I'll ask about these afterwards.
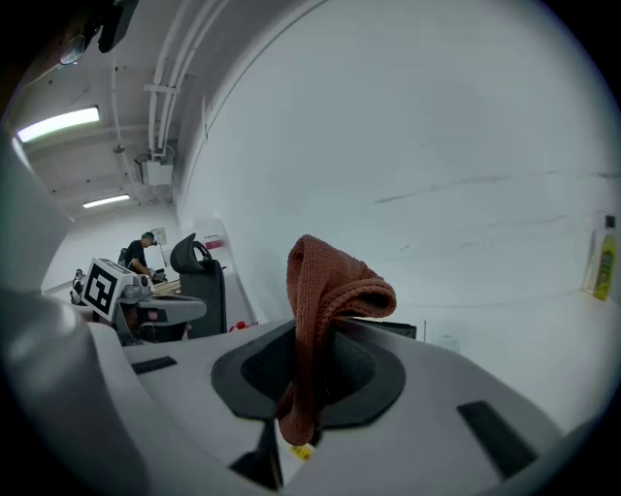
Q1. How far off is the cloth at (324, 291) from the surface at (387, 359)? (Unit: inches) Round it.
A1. 2

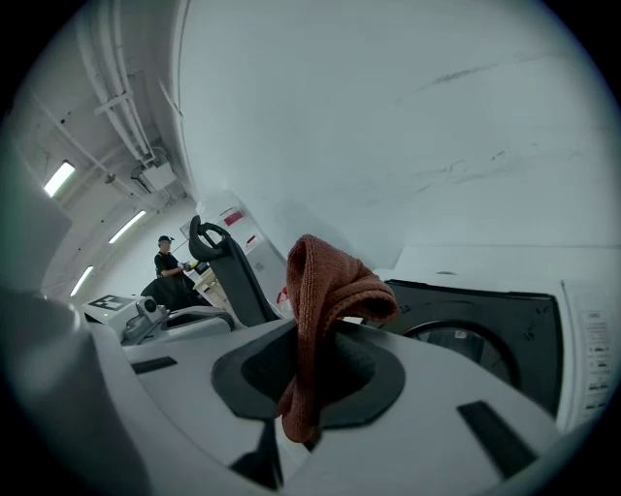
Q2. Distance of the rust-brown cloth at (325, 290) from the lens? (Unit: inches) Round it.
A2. 3

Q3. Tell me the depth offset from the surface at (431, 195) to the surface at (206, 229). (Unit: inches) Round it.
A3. 11

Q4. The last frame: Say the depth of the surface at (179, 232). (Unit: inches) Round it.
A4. 134

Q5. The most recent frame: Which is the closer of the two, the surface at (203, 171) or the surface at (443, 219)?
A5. surface at (443, 219)

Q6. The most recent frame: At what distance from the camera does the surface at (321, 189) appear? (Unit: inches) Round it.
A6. 17

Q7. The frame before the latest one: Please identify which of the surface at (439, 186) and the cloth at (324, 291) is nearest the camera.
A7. cloth at (324, 291)

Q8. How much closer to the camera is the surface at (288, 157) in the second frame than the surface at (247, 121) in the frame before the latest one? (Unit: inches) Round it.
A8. 8

